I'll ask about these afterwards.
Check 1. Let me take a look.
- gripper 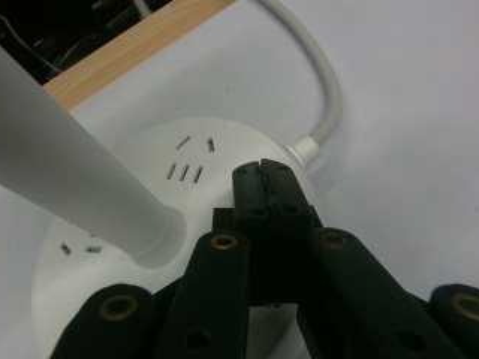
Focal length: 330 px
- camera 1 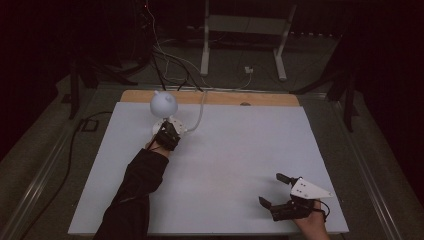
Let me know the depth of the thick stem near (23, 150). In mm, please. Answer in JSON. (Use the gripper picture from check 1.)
{"answer_mm": 65}
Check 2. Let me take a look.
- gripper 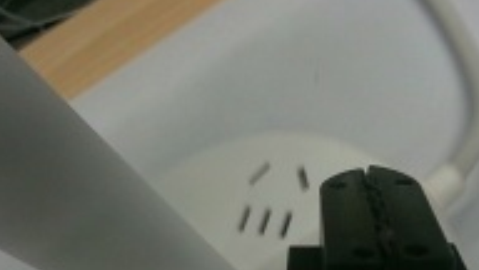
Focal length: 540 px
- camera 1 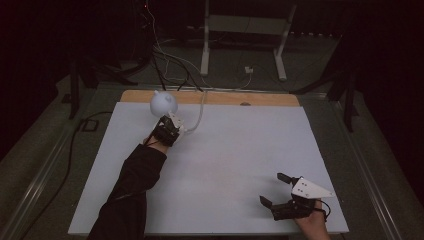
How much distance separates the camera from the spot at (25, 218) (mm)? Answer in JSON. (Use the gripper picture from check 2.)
{"answer_mm": 78}
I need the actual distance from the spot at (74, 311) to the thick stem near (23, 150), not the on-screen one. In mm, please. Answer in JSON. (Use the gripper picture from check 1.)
{"answer_mm": 66}
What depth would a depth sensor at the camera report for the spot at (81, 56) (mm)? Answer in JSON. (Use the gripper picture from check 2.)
{"answer_mm": 308}
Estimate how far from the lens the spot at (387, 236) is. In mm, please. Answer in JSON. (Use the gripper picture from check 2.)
{"answer_mm": 80}
